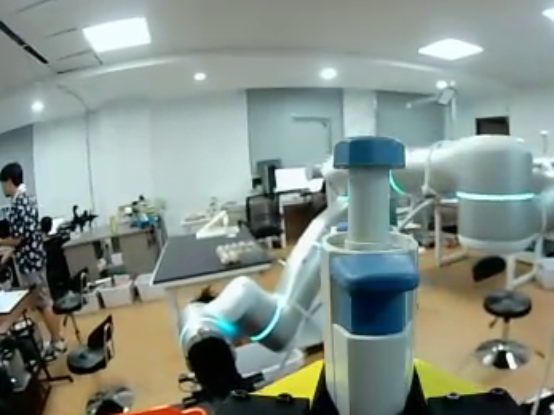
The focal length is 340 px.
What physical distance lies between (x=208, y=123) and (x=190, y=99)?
48.3 centimetres

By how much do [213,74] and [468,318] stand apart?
4.036 meters

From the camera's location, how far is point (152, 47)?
313.9 centimetres

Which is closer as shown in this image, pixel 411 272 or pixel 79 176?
pixel 411 272

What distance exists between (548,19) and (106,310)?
539.3cm

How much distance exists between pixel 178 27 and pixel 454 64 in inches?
146.39

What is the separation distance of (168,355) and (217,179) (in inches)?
128.10

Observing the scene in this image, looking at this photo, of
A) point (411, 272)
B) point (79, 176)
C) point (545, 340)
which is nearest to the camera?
point (411, 272)

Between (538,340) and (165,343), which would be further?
(165,343)

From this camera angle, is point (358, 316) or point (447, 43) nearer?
point (358, 316)

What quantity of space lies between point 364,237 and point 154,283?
1857 millimetres

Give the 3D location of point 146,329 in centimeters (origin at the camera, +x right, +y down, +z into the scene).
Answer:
(-125.7, 105.4, 281.9)

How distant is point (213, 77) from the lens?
433.4cm

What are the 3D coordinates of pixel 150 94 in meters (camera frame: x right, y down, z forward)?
(-1.970, -1.672, 4.680)

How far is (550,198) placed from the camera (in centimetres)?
45.2

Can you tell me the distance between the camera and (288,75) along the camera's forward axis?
466.5 cm

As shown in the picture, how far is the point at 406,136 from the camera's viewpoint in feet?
19.085

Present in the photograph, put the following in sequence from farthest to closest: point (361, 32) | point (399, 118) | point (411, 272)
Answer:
point (399, 118) → point (361, 32) → point (411, 272)

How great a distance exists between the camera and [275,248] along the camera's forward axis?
16.549 feet

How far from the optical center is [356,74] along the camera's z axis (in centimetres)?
468.1

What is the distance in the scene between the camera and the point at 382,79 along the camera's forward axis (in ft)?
16.427

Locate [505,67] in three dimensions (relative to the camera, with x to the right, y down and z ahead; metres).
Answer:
(3.201, -2.210, 3.894)

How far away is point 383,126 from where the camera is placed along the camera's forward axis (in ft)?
18.921
